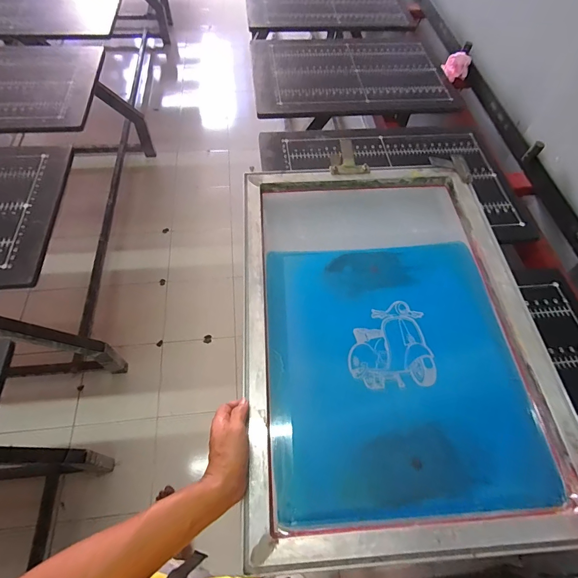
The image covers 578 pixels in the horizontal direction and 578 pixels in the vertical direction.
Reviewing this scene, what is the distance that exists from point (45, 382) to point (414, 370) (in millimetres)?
1464

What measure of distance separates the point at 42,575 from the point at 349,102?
1.17 meters

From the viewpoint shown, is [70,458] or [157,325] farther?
[157,325]

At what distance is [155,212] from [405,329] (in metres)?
1.68

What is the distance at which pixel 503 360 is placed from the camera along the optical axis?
0.56m

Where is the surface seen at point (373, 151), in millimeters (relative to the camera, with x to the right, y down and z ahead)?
(220, -358, 935)

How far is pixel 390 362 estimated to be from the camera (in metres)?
0.57

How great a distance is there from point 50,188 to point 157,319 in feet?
2.94

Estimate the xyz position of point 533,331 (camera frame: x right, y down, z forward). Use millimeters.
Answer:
(394, 69, 579)

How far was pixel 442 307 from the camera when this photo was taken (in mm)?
630

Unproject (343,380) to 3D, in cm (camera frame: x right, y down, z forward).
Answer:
(8.7, 14.6, 56.9)

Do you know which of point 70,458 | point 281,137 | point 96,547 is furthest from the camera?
point 70,458

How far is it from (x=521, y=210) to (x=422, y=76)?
619mm

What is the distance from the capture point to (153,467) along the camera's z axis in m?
1.34

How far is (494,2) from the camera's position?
1.13 m

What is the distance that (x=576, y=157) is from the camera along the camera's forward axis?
86.5cm

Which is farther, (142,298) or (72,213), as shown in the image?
(72,213)

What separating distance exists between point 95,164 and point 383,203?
1.84m

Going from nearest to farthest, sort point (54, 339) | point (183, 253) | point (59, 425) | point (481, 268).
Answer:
point (481, 268) → point (54, 339) → point (59, 425) → point (183, 253)

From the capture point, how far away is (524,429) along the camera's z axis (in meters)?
0.51

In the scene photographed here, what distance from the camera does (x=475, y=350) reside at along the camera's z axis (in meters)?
0.57

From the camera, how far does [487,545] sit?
0.43 m

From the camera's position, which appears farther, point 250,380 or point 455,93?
point 455,93
